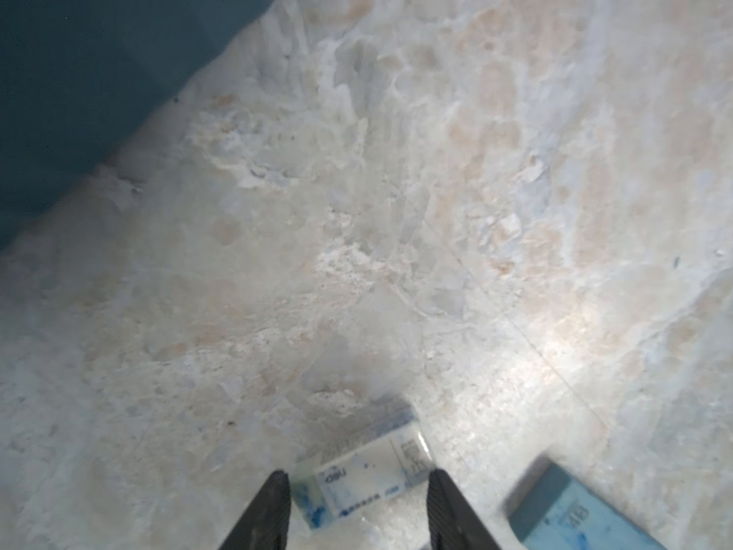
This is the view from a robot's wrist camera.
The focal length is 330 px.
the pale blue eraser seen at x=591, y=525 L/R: right
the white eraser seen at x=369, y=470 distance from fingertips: 0.6 centimeters
